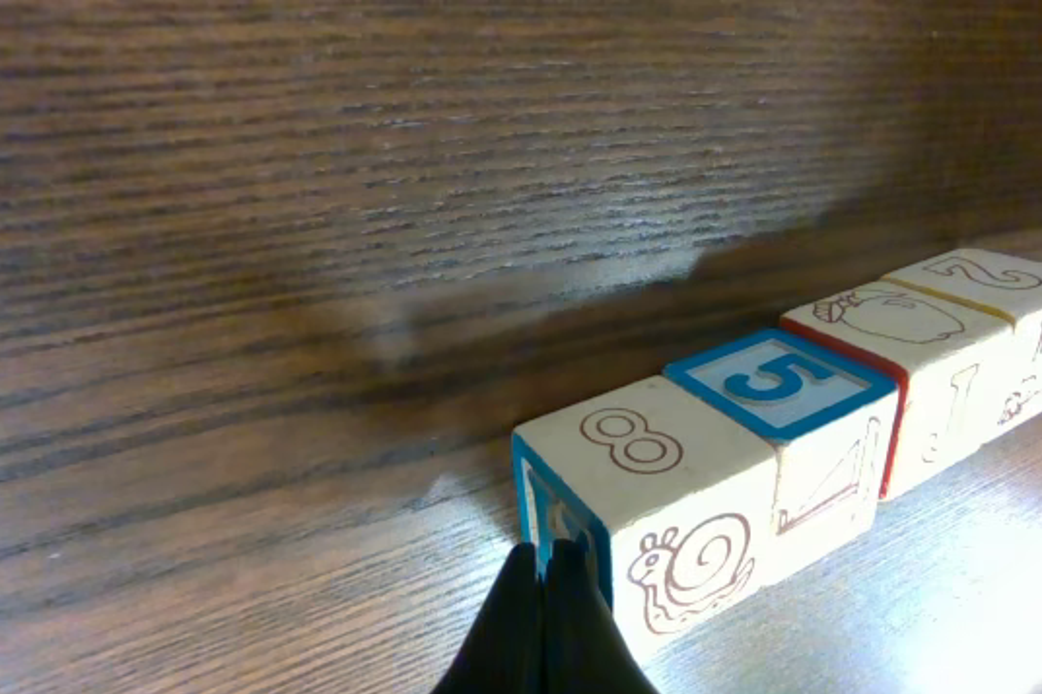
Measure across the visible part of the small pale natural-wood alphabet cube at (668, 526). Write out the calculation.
True span ≈ 3.9 cm
Edge pixels: (591, 401), (719, 609)
Span in the image = √((719 − 591)² + (609 − 401)²) = 244 px
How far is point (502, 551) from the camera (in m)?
0.116
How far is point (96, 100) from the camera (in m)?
0.065
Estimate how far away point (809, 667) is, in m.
0.202
